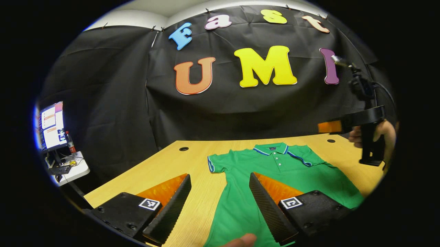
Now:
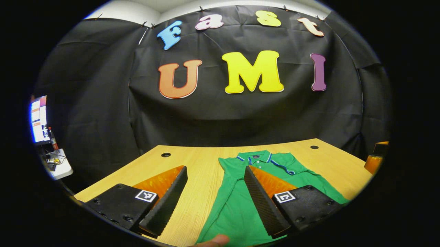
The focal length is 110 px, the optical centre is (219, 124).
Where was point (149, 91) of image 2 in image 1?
[166, 89]
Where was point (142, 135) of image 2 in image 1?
[160, 132]
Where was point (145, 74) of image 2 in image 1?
[162, 74]
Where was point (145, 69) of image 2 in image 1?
[161, 69]
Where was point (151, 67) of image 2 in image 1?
[167, 67]
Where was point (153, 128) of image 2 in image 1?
[171, 123]
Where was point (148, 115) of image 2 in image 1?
[166, 111]
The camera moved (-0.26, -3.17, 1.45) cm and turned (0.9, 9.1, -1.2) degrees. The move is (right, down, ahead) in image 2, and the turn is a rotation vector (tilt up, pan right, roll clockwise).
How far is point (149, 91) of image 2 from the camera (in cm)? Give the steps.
In image 1: (166, 89)
Lens distortion: too large to triangulate
Estimated depth ≈ 62.4 cm
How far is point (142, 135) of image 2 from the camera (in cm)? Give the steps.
In image 1: (160, 132)
Lens distortion: too large to triangulate
Estimated depth ≈ 69.7 cm
